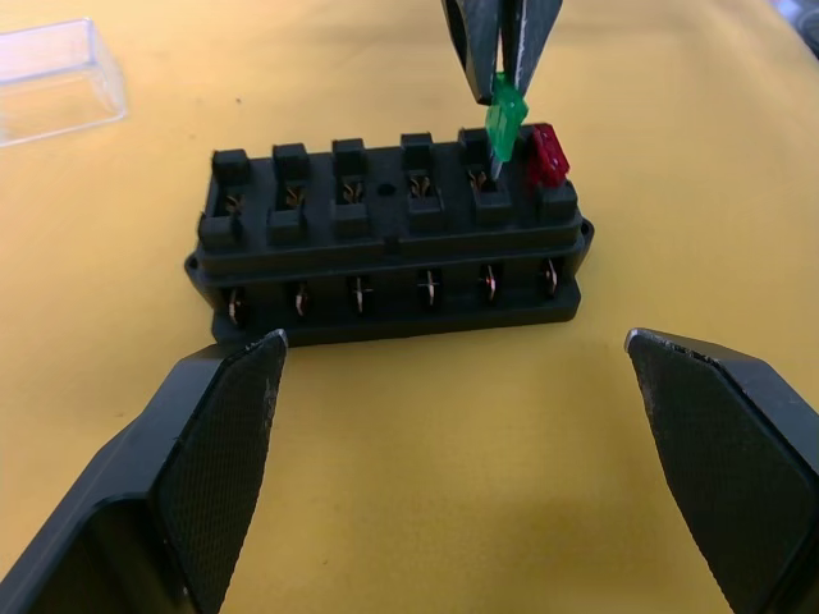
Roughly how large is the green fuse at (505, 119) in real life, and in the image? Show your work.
Real size ~ 1.5 cm
Endpoints: (496, 155), (514, 85)
Size in pixels = sqrt((514 - 496)**2 + (155 - 85)**2) = 72 px
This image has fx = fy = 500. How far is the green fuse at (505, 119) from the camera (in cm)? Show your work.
Depth = focal length * real size / size in pixels = 500 * 1.5 / 72 = 10.4 cm
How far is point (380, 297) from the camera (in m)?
0.122
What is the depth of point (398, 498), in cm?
10.3
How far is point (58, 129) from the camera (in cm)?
18.4
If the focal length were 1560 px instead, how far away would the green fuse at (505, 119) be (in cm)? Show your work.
Depth = focal length * real size / size in pixels = 1560 * 1.5 / 72 = 32.5 cm
